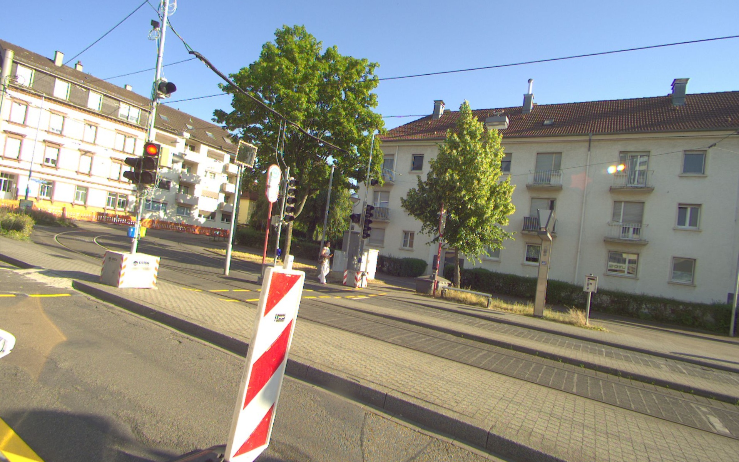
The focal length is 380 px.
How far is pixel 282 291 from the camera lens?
441 inches

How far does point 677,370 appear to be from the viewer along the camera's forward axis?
319 inches

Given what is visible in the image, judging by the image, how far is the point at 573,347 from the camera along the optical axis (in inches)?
357

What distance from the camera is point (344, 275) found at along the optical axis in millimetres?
15438

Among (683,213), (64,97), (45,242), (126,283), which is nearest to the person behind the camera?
(126,283)

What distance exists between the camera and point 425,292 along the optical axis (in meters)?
15.6

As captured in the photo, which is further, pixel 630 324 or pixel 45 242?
pixel 630 324

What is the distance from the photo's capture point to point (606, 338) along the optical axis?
10.5 meters

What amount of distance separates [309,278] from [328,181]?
20.1 feet

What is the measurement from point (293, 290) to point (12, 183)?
42077mm

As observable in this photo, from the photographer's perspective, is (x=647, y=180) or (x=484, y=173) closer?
(x=484, y=173)

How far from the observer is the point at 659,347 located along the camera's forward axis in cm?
1032

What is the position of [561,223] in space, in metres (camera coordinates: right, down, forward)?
(11.95, -1.09, 23.84)

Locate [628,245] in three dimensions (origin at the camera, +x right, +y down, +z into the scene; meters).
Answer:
(14.97, 0.20, 22.10)

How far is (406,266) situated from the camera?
2491 cm

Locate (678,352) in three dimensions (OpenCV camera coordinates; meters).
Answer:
(8.07, 2.80, 9.97)

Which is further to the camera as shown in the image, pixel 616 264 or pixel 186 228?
pixel 186 228

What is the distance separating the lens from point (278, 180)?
1250 centimetres

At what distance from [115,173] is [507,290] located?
44.7 metres

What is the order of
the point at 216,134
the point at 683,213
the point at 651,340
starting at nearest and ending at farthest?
1. the point at 651,340
2. the point at 683,213
3. the point at 216,134

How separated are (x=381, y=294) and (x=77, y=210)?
3606 cm

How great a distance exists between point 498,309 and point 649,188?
13962 millimetres

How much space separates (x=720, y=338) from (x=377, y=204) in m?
21.6
